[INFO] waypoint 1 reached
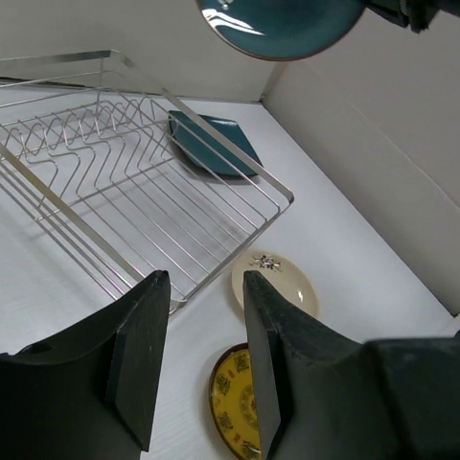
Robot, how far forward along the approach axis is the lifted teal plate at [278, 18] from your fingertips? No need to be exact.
0.36 m

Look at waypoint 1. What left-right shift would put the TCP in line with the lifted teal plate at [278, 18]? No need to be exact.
0.07 m right

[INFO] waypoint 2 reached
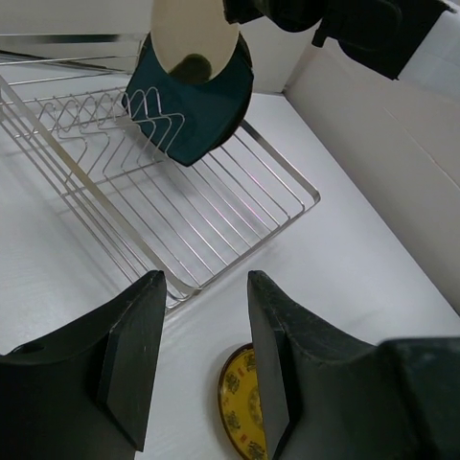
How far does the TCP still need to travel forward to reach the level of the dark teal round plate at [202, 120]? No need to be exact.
0.39 m

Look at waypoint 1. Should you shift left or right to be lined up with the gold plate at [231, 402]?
right

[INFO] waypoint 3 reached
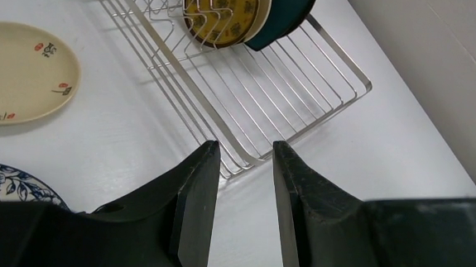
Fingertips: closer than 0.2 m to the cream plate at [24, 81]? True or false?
false

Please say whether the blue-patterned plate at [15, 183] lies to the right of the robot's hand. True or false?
false

